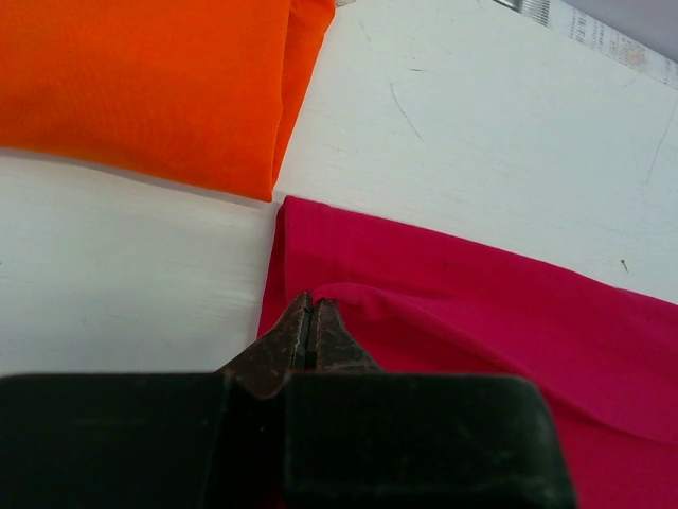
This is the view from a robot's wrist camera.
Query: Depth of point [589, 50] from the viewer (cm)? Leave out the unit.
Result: 32.2
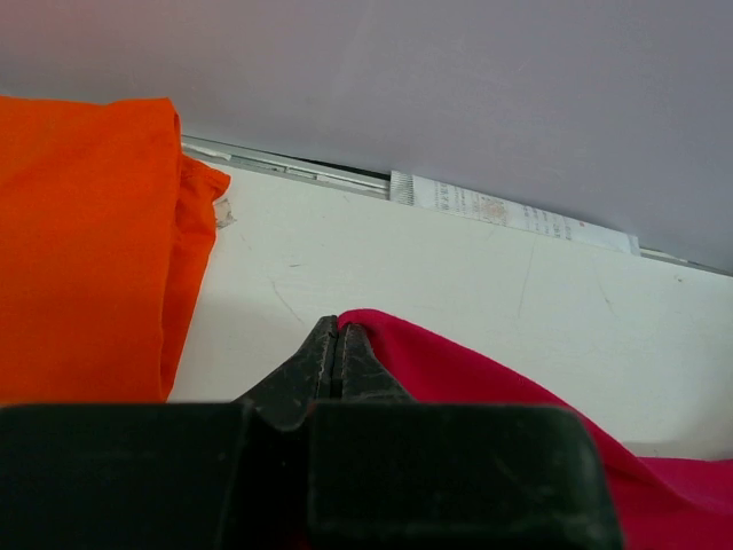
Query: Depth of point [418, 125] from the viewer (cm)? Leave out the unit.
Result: 39.2
